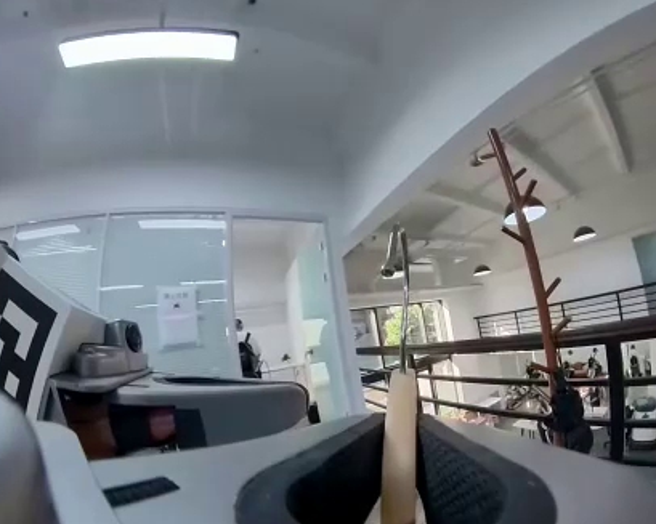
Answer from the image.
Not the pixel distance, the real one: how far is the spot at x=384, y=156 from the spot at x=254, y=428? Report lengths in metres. Around 2.210 m, point to point.
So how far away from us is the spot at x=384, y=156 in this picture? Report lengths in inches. 79.4 in, roughly.
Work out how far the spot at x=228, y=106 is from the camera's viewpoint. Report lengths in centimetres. Depth: 271.2 cm.
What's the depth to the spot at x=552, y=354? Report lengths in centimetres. 45.0 cm.
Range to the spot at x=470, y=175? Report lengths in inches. 150.0 in.
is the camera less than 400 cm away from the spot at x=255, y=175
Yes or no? Yes
